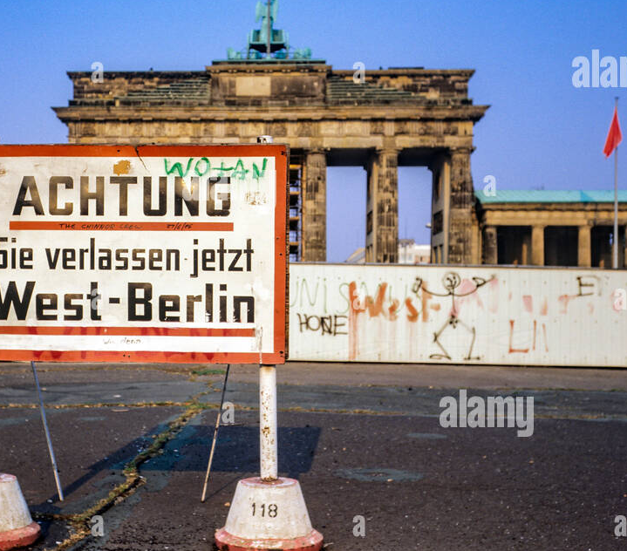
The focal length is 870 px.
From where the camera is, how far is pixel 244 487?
4957mm

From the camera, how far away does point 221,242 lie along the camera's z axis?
5159 millimetres

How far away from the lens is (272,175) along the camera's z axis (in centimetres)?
513

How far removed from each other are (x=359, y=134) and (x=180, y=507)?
47053 mm

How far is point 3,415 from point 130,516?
185 inches

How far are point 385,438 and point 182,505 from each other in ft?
10.8

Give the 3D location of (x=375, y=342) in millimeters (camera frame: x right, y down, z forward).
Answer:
(1199, 1302, 17390)

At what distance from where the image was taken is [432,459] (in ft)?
25.6

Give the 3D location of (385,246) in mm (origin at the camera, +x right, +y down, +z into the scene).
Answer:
(4157, -1745, 51661)

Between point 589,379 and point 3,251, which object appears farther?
point 589,379

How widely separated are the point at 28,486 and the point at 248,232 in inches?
104

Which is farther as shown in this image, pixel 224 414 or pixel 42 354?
pixel 224 414

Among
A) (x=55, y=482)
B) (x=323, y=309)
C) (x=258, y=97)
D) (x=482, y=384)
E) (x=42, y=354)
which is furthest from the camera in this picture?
(x=258, y=97)

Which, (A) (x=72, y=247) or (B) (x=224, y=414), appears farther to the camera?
(B) (x=224, y=414)

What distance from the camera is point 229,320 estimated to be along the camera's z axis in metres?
5.13

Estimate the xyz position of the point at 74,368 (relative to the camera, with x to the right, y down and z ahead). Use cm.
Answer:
(-432, 169, 1549)

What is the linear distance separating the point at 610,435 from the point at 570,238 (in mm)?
61352

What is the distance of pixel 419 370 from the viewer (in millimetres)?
16879

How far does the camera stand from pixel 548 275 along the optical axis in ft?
57.6

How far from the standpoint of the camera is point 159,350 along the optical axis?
16.7 feet

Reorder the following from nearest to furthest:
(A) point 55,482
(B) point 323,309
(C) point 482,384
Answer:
(A) point 55,482 < (C) point 482,384 < (B) point 323,309

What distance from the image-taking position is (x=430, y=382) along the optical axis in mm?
14636

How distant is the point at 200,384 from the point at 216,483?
6800 mm
